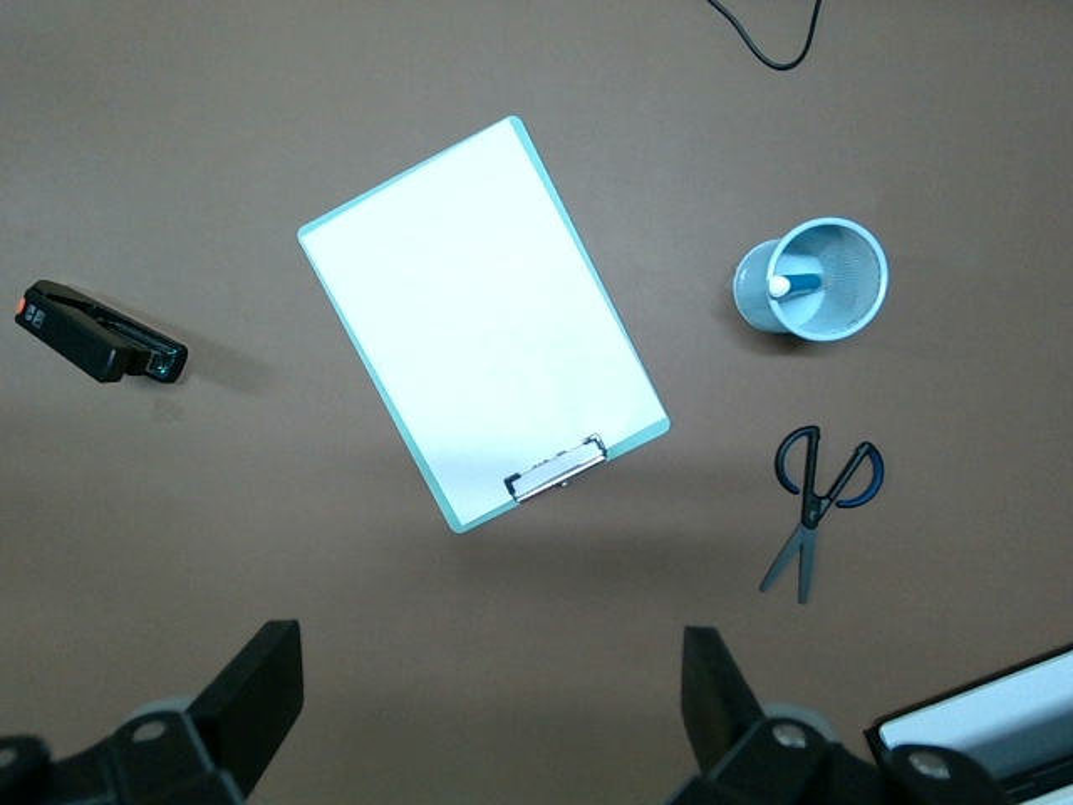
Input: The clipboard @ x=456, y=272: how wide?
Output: 22.0 centimetres.
